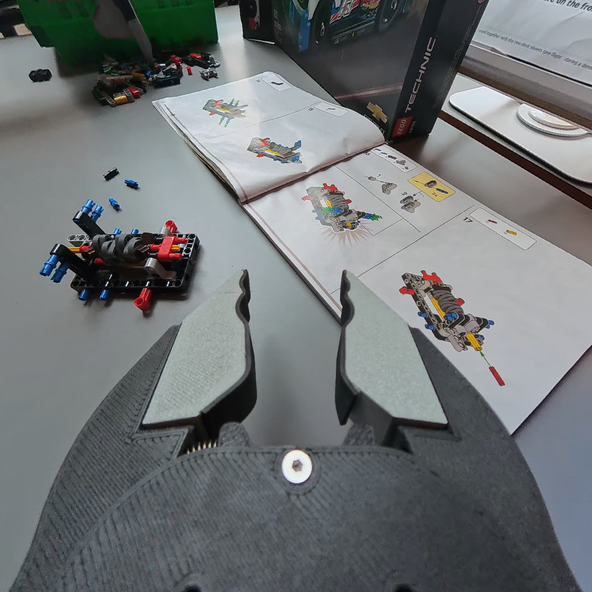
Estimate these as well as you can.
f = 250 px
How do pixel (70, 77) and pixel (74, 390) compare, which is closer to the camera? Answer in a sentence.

Pixel (74, 390) is nearer the lens.

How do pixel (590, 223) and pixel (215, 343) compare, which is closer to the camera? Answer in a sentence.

Pixel (215, 343) is nearer the lens.

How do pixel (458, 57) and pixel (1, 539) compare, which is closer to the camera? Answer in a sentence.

Pixel (1, 539) is nearer the lens.

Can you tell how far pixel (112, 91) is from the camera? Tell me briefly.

Maybe 366mm.

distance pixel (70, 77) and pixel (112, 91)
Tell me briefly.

About 108mm.

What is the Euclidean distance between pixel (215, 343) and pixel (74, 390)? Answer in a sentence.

It comes to 145mm.

